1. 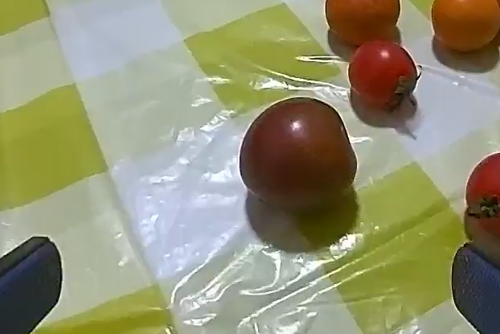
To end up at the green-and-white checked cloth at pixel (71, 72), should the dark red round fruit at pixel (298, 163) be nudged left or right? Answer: left
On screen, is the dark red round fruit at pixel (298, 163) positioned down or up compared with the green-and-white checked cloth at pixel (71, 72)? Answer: down
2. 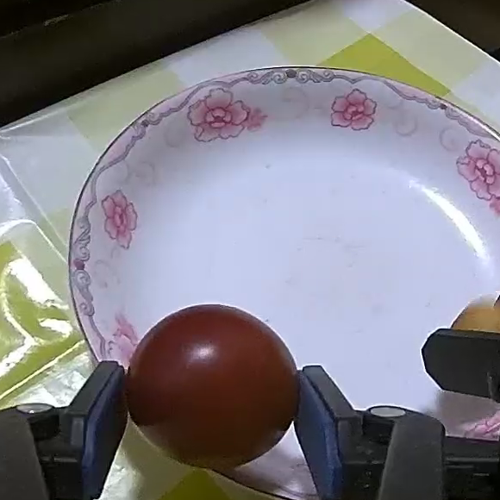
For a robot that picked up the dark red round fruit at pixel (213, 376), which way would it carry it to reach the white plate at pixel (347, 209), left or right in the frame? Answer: right
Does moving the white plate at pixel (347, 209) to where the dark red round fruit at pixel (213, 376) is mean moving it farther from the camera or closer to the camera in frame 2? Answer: closer
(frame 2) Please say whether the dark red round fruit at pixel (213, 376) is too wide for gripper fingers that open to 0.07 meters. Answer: no
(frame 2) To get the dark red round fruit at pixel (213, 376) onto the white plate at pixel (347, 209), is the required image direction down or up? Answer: up
